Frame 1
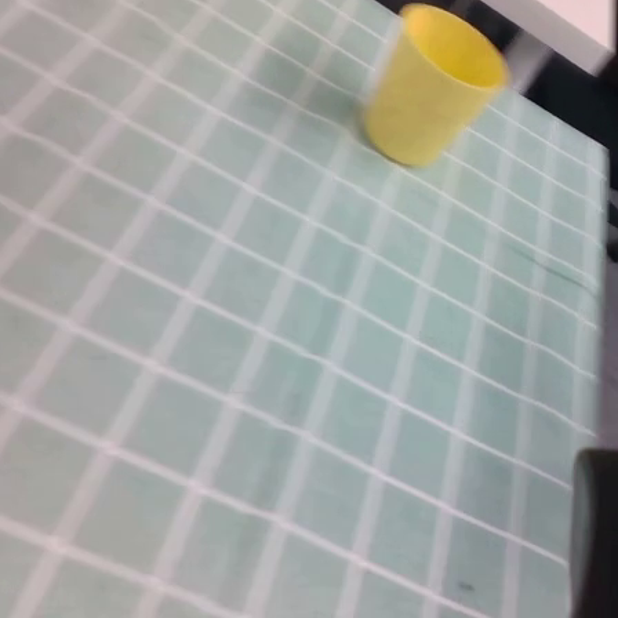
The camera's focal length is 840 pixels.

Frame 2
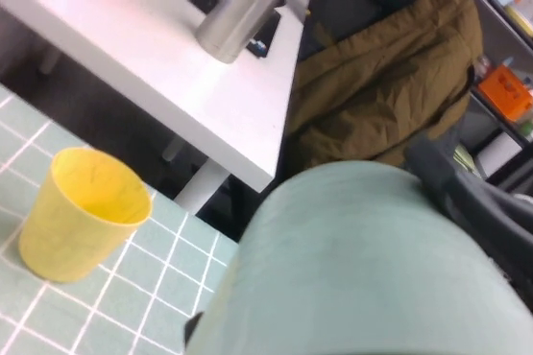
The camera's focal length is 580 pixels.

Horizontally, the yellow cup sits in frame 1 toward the right.
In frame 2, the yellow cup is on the left.
